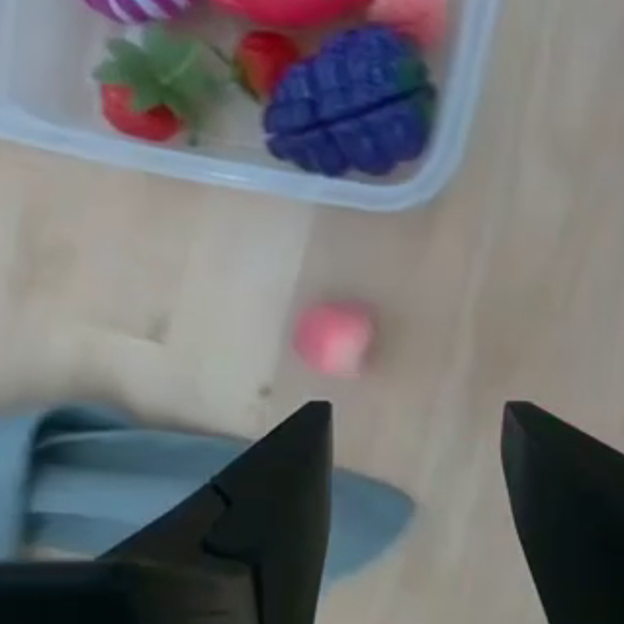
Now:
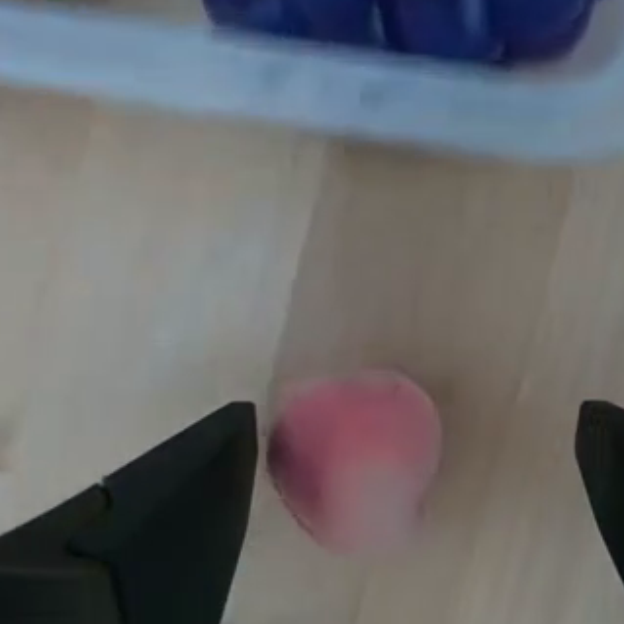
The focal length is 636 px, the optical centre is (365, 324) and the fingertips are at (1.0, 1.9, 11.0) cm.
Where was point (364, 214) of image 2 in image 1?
[334, 231]
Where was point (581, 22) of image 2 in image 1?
[421, 147]
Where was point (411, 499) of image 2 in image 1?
[359, 354]
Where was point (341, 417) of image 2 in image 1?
[319, 324]
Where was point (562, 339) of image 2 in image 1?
[431, 284]
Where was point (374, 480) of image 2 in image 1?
[342, 347]
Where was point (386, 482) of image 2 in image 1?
[348, 348]
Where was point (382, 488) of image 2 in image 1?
[346, 350]
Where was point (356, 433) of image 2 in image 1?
[326, 330]
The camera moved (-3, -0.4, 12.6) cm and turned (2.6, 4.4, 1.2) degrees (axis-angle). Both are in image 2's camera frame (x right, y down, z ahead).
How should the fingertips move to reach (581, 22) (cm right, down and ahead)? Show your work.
Same point in image 1: (421, 147)
Lens distortion: small
With the camera's turn undone = (421, 147) rotated by (-2.6, -4.4, -1.2) degrees = (368, 178)
Disparity in x = 368 - 581 = -213 px
Pixels from centre = 368 - 365 = 3 px
Depth = (focal length × move right - pixels from centre × move ahead) / disparity = (636 × (-3) - 3 × 12.6) / (-213) = (-1908 - 37.8) / (-213) = -1945.8 / (-213) = 9.1 cm
Right of the camera = (x - centre x) × depth / focal length = (581 - 365) × 9.1 / 636 = 3.1 cm
Down from the camera = (y - centre y) × depth / focal length = (22 - 324) × 9.1 / 636 = -4.3 cm
Offset = (right, down, depth) - fingertips = (3.1, -4.3, 9.1) - (1.0, 1.9, 11.0) = (2.1, -6.2, -1.9) cm
Would the fingertips close on that exact spot? no
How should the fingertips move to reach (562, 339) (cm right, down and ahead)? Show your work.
Same point in image 1: (431, 284)
Lens distortion: small
With the camera's turn undone = (431, 284) rotated by (-2.6, -4.4, -1.2) degrees = (381, 312)
Disparity in x = 381 - 562 = -181 px
Pixels from centre = 381 - 365 = 16 px
Depth = (focal length × move right - pixels from centre × move ahead) / disparity = (636 × (-3) - 16 × 12.6) / (-181) = (-1908 - 201.6) / (-181) = -2109.6 / (-181) = 11.7 cm
Right of the camera = (x - centre x) × depth / focal length = (562 - 365) × 11.7 / 636 = 3.6 cm
Down from the camera = (y - centre y) × depth / focal length = (339 - 324) × 11.7 / 636 = 0.3 cm
Offset = (right, down, depth) - fingertips = (3.6, 0.3, 11.7) - (1.0, 1.9, 11.0) = (2.6, -1.6, 0.7) cm
Would the fingertips close on that exact spot? maybe
